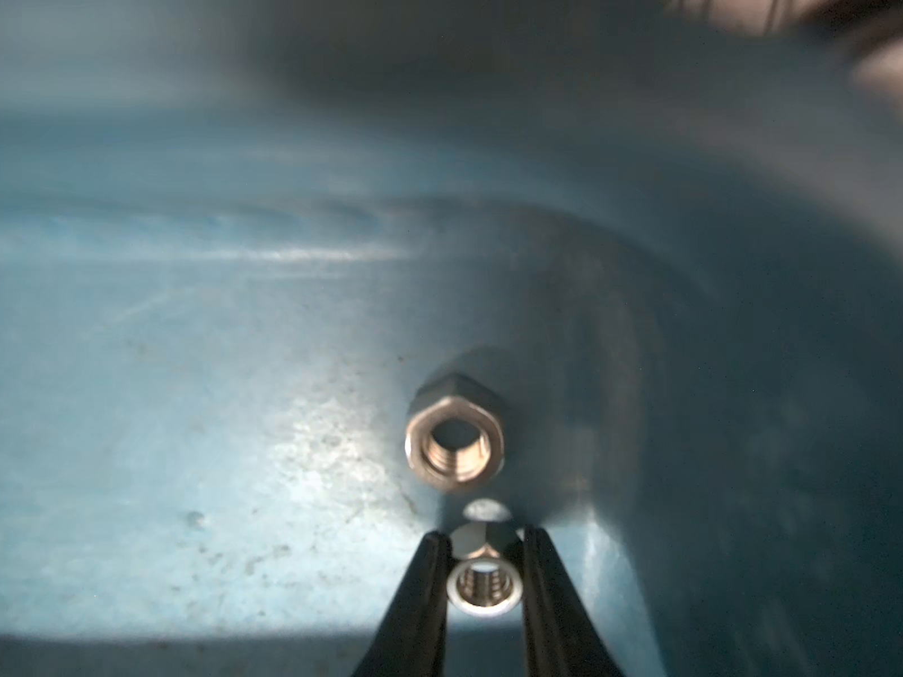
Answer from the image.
Width of the nut seen at <459, 400> please.
2.3 cm
